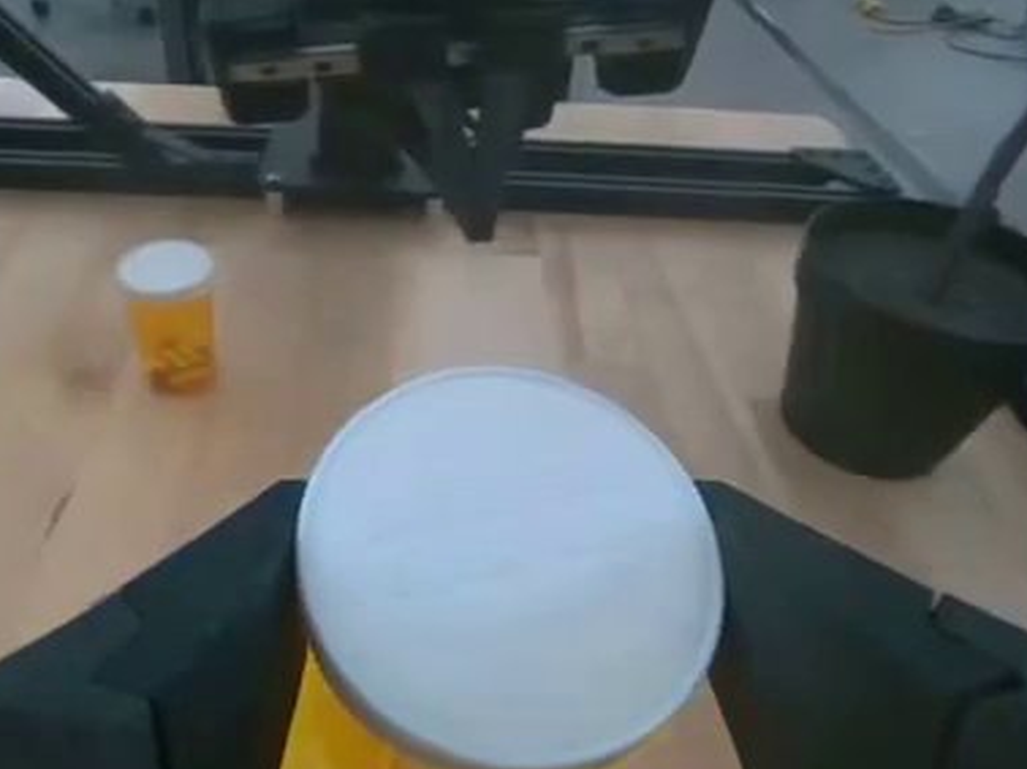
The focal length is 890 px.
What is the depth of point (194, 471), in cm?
41.4
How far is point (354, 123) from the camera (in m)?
0.58
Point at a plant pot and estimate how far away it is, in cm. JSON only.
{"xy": [908, 362], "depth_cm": 37.3}
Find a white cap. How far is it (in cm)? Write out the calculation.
Location: (509, 574)
Edge pixels: (300, 574), (721, 574)
Size in pixels = 721 − 300 = 421 px
Physical size ≈ 4.5 cm
Distance = focal length × physical size / size in pixels = 890 × 4.5 / 421 = 9.5 cm
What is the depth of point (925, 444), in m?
0.41
